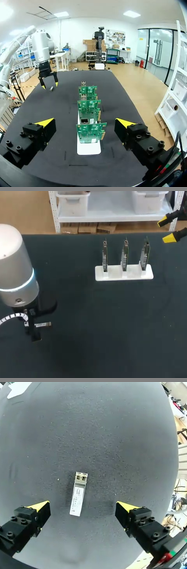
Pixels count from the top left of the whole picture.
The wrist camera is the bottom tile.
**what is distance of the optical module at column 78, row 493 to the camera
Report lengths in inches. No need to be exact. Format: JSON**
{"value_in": 4}

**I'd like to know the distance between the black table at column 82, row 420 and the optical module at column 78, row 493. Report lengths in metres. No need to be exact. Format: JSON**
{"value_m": 0.10}

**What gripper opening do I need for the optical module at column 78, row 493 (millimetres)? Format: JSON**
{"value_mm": 14}

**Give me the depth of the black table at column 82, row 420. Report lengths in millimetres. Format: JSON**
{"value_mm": 114}

